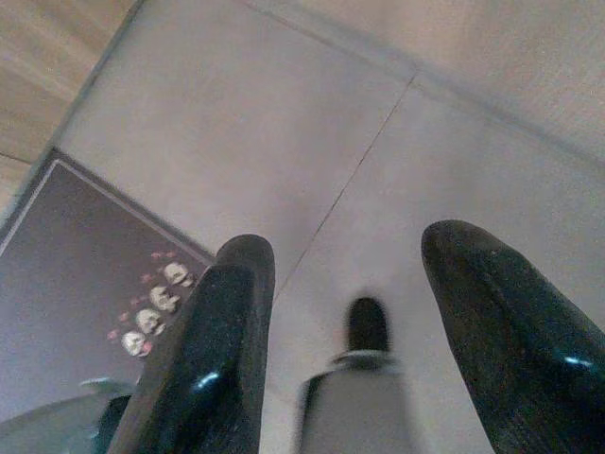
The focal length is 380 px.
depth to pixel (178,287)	0.686 meters
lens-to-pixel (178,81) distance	0.738 meters
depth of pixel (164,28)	0.759 meters
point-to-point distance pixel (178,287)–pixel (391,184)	0.419 meters
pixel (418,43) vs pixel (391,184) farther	pixel (391,184)
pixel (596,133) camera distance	0.486 meters
